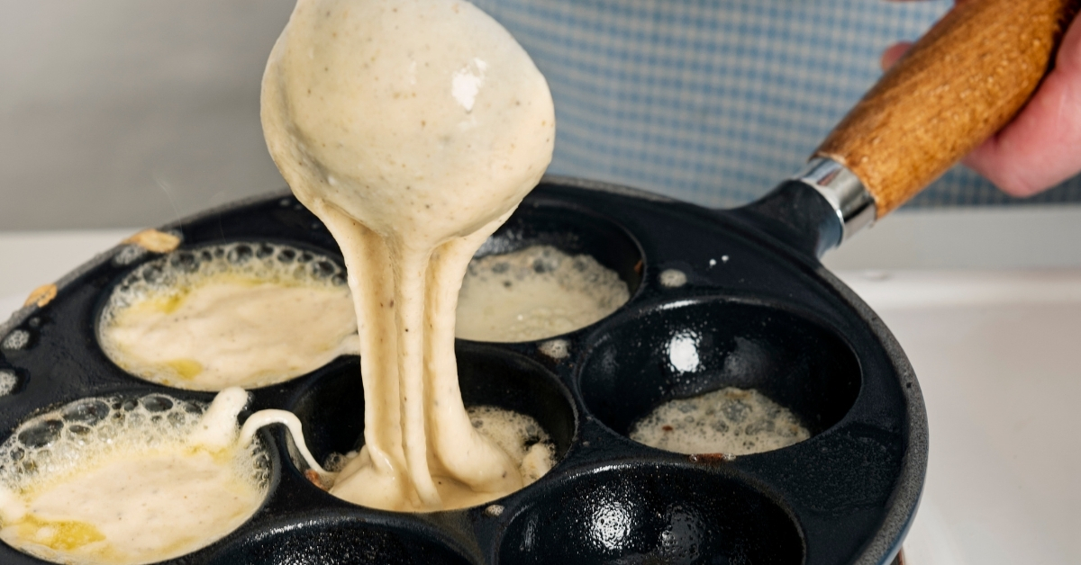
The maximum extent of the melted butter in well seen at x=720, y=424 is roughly 30mm.
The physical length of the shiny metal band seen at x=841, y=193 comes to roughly 16mm.
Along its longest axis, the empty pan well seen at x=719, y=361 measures 49mm.
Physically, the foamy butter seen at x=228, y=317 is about 47mm in length.
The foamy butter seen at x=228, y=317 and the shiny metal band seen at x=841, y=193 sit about 116mm from each other.
